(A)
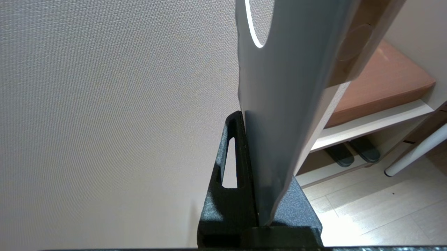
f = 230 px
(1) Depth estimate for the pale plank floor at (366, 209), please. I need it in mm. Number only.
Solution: 1014
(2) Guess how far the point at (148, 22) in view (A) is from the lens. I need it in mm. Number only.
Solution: 148
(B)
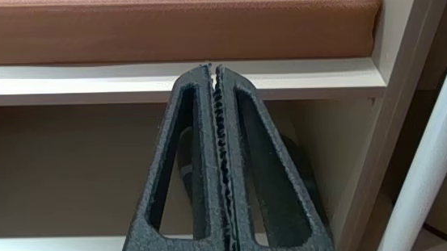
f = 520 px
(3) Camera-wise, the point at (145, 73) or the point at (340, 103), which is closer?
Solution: point at (145, 73)
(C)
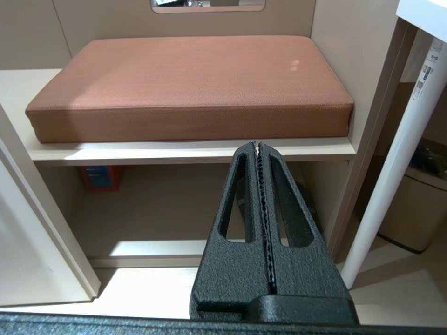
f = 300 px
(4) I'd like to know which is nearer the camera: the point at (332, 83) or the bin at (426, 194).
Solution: point at (332, 83)
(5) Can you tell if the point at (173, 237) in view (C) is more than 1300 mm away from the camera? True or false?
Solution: False
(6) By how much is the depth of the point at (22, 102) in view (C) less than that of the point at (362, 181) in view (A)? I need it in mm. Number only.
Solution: 281
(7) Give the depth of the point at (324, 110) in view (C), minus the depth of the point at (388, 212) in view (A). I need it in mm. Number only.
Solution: -392
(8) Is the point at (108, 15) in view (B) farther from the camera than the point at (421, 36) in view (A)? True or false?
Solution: False
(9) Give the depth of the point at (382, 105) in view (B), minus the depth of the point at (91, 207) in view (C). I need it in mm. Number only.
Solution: -347
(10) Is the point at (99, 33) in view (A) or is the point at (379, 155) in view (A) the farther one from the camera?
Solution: point at (379, 155) in view (A)
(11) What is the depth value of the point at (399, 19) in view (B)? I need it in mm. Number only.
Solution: 601
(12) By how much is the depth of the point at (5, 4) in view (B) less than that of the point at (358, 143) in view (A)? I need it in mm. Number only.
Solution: 513
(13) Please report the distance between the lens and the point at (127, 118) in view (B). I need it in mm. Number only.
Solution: 1095
